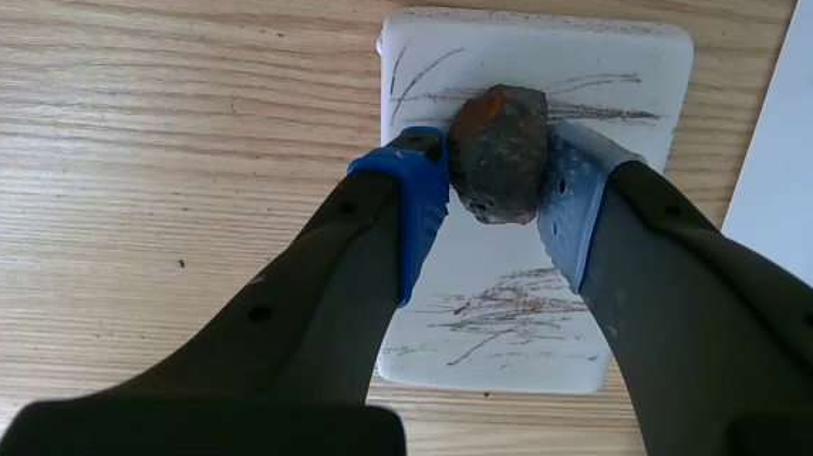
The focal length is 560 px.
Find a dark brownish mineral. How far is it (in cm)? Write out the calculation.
Pixel: (499, 131)
Edges: (449, 154), (546, 154)
Size in the image = 546 - 449 = 97 px
Physical size ≈ 2.2 cm
Depth = focal length × physical size / size in the image = 560 × 2.2 / 97 = 12.7 cm
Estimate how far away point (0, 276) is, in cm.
15.2
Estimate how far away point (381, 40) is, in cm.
11.1
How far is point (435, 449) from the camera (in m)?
0.185
